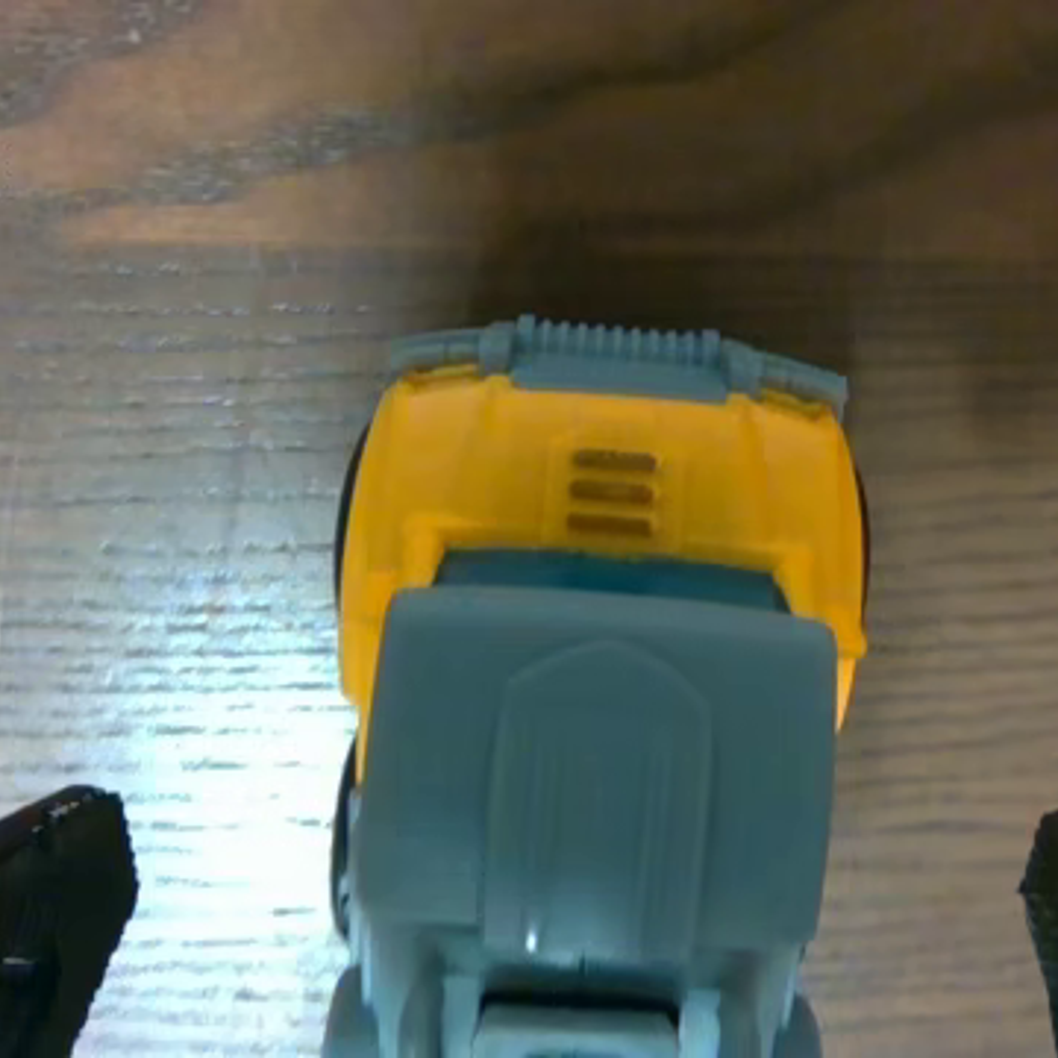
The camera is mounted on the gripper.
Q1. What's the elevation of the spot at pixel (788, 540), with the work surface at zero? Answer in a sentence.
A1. Its height is 4.5 centimeters.

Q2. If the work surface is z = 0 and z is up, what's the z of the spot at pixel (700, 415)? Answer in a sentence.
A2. Its height is 4.1 centimeters.

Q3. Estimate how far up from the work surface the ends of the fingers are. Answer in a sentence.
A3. The tips are 5.4 centimeters up.

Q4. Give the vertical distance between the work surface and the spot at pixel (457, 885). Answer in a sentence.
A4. Its height is 6.8 centimeters.

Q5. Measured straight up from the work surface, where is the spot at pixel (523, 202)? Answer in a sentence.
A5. It's 0.0 centimeters up.

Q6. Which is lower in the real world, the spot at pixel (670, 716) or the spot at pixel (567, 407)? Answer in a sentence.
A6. The spot at pixel (567, 407) is lower.

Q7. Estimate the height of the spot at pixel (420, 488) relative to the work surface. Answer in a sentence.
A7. It's 4.3 centimeters up.

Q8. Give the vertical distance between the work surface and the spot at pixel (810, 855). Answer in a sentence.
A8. Its height is 6.6 centimeters.

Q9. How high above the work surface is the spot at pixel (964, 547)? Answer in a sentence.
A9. Its height is 0.0 centimeters.

